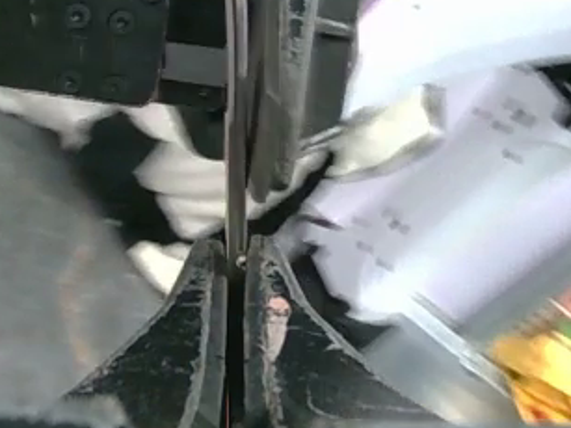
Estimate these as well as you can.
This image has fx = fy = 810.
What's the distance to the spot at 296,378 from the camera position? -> 0.084 m
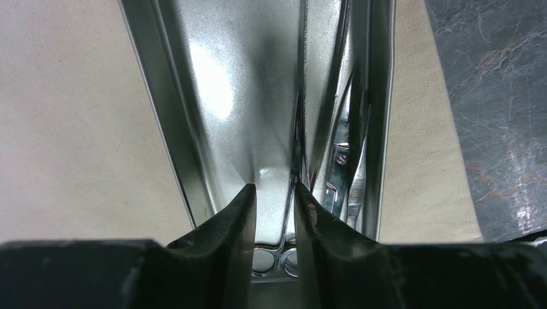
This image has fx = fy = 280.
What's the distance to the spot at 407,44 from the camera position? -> 0.118 m
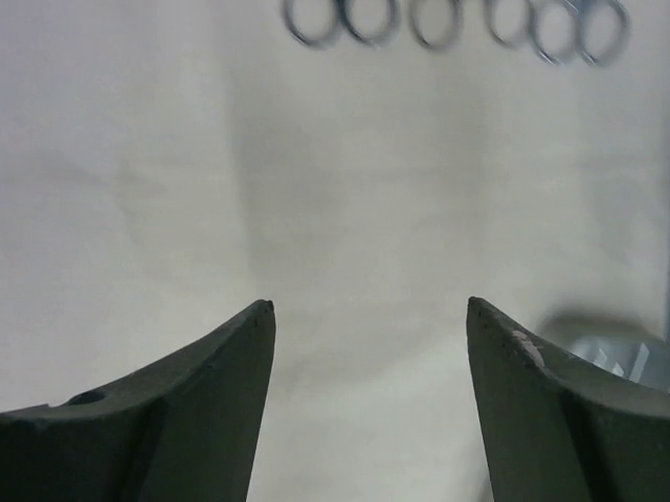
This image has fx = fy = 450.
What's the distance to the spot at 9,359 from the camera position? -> 0.220 m
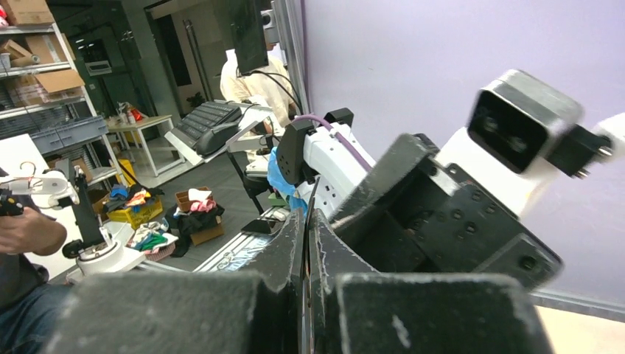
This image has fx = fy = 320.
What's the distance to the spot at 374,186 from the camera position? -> 0.195 m
